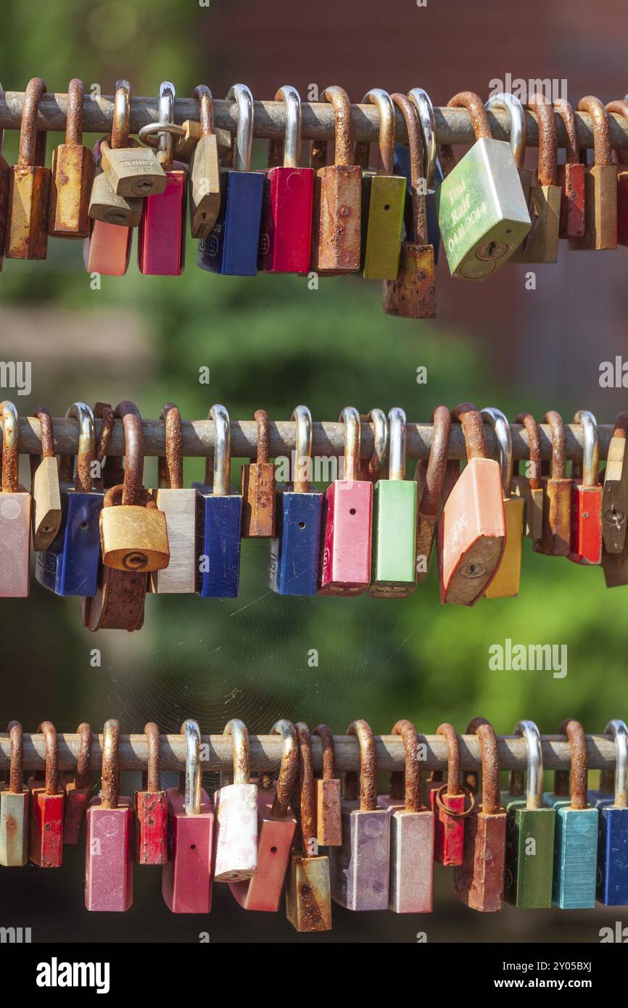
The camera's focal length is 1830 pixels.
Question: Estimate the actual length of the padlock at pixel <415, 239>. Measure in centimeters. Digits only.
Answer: 8.1

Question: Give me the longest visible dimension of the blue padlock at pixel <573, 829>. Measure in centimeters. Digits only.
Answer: 7.2

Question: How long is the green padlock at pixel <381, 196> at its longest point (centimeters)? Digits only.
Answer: 7.1

